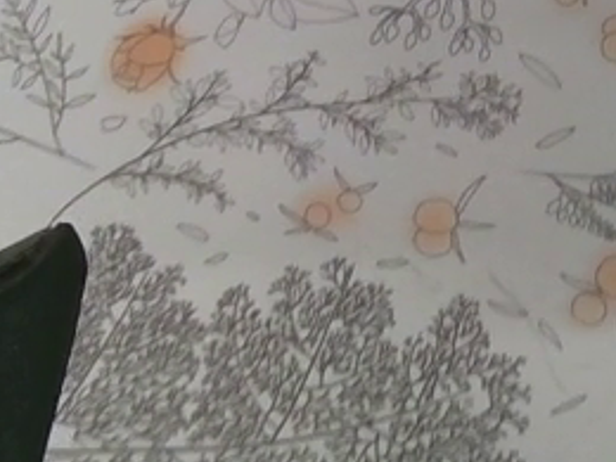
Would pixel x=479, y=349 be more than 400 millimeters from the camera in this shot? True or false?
False.
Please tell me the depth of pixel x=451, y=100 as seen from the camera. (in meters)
0.242 meters.
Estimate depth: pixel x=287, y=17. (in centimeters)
25.5 centimeters.
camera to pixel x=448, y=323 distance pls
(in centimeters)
23.3 centimeters.
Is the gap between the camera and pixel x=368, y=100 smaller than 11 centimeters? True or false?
False.
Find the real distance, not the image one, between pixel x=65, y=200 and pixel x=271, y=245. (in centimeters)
5.9 centimeters.
